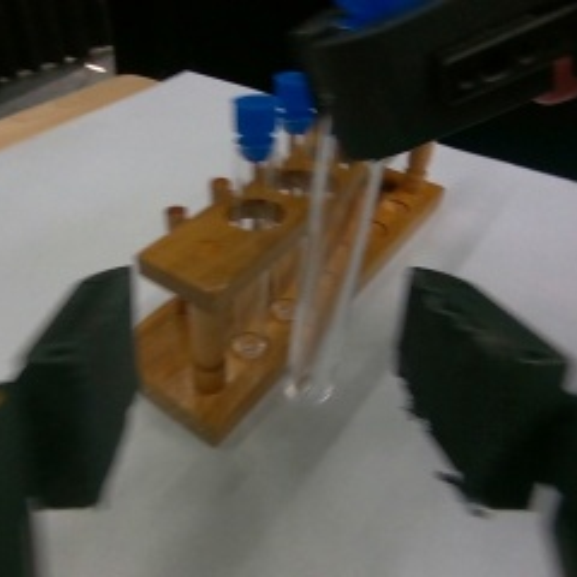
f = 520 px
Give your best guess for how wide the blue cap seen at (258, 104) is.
Best guess: 13 mm.
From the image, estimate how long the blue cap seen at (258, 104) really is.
Maybe 22 mm.
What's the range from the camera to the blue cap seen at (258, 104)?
Roughly 177 mm.
